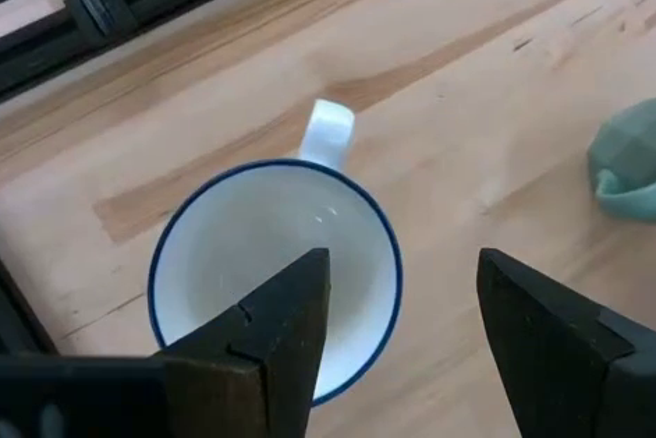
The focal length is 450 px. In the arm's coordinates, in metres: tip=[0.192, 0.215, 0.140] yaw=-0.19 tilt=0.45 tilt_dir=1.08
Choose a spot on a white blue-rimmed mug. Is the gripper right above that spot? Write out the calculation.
White blue-rimmed mug: pixel (280, 207)
Where the gripper would land: (379, 257)
Gap right in the picture ≈ -0.034 m
Gap up in the picture ≈ 0.017 m
Picture right, in the arm's axes = (cos(yaw), sin(yaw)) = (cos(-0.19), sin(-0.19)) = (0.982, -0.189)
Picture up, in the arm's axes = (-sin(yaw), cos(yaw)) = (0.189, 0.982)
Move = gap right × picture right + gap up × picture up = -0.034 × (0.982, -0.189) + 0.017 × (0.189, 0.982) = (-0.030, 0.023) m
Goal = tip + move = (0.192, 0.215) + (-0.030, 0.023) = (0.162, 0.238) m
Distance to move = √((-0.030)² + 0.023²) = 0.038 m
Lined up (within 0.02 m)? 0.038 ≥ 0.02, so no
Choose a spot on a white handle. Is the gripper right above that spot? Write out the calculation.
White handle: pixel (330, 126)
Where the gripper would land: (379, 257)
Gap right in the picture ≈ -0.017 m
Gap up in the picture ≈ 0.048 m
Picture right, in the arm's axes = (cos(yaw), sin(yaw)) = (cos(-0.19), sin(-0.19)) = (0.982, -0.189)
Picture up, in the arm's axes = (-sin(yaw), cos(yaw)) = (0.189, 0.982)
Move = gap right × picture right + gap up × picture up = -0.017 × (0.982, -0.189) + 0.048 × (0.189, 0.982) = (-0.008, 0.050) m
Goal = tip + move = (0.192, 0.215) + (-0.008, 0.050) = (0.184, 0.265) m
Distance to move = √((-0.008)² + 0.050²) = 0.051 m
Lined up (within 0.02 m)? 0.051 ≥ 0.02, so no
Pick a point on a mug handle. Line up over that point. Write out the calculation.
Mug handle: pixel (646, 202)
Where the gripper would land: (379, 257)
Gap right in the picture ≈ 0.128 m
Gap up in the picture ≈ 0.022 m
Picture right, in the arm's axes = (cos(yaw), sin(yaw)) = (cos(-0.19), sin(-0.19)) = (0.982, -0.189)
Picture up, in the arm's axes = (-sin(yaw), cos(yaw)) = (0.189, 0.982)
Move = gap right × picture right + gap up × picture up = 0.128 × (0.982, -0.189) + 0.022 × (0.189, 0.982) = (0.130, -0.003) m
Goal = tip + move = (0.192, 0.215) + (0.130, -0.003) = (0.322, 0.212) m
Distance to move = √(0.130² + (-0.003)²) = 0.130 m
Lined up to begin with (within 0.02 m)? 0.130 ≥ 0.02, so no
